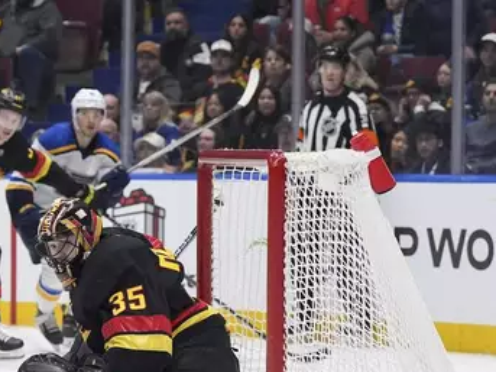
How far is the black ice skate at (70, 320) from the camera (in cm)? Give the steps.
Opposite edges: (67, 306), (71, 337)
Physical size ~ 14.4 cm
Size in the image = sqrt((71 - 67)**2 + (337 - 306)**2) = 31 px
Focal length ~ 3100 px
Depth = focal length * physical size / size in the image = 3100 * 14.4 / 31 = 1440.0 cm
